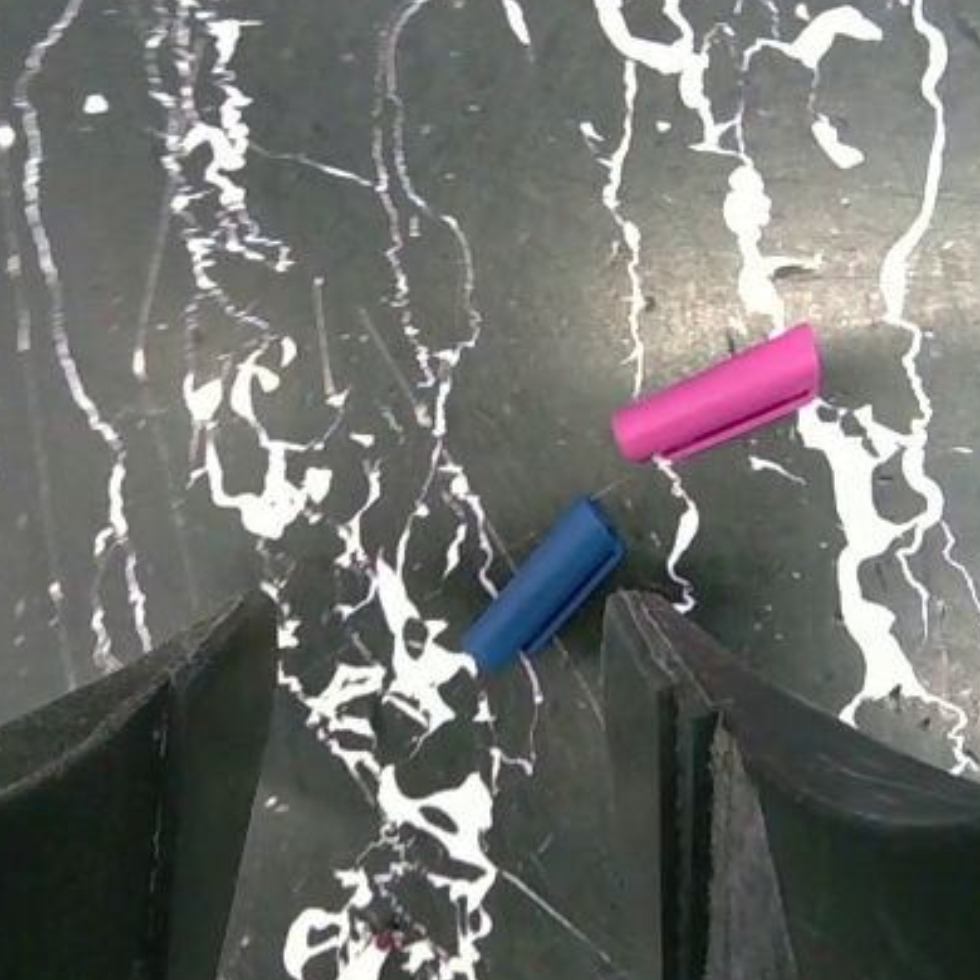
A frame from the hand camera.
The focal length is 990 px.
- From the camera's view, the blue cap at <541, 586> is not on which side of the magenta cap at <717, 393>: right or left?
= right
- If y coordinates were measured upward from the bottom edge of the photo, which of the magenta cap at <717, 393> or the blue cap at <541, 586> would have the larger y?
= the magenta cap
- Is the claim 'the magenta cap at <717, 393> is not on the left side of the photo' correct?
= yes
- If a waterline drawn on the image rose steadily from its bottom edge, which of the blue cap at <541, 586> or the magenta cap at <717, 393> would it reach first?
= the blue cap
